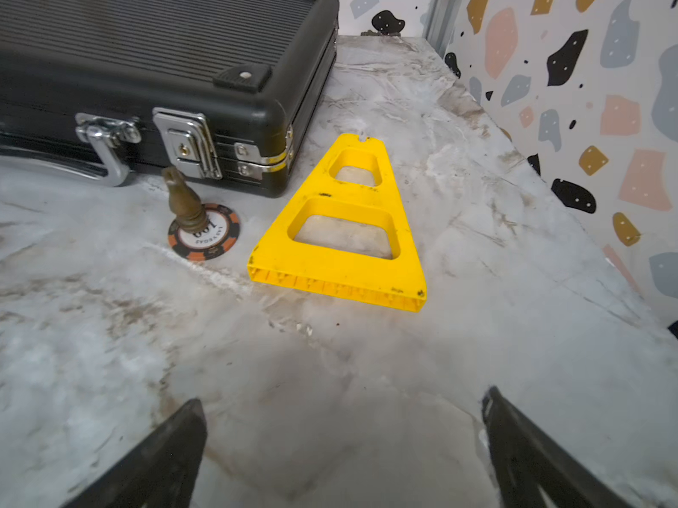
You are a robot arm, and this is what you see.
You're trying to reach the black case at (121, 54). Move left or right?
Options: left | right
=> left
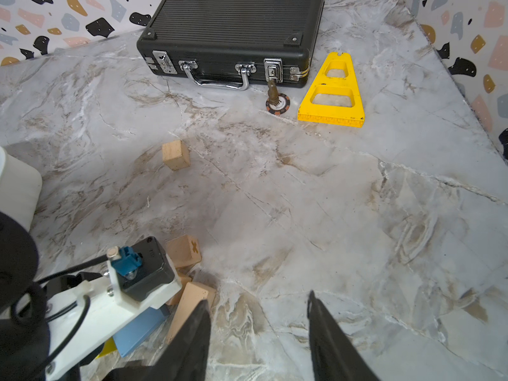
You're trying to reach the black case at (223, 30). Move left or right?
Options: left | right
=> left
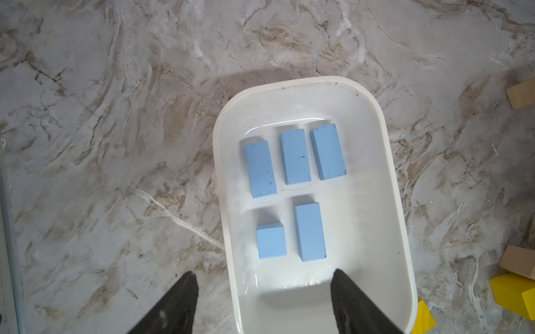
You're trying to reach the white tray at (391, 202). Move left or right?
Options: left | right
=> right
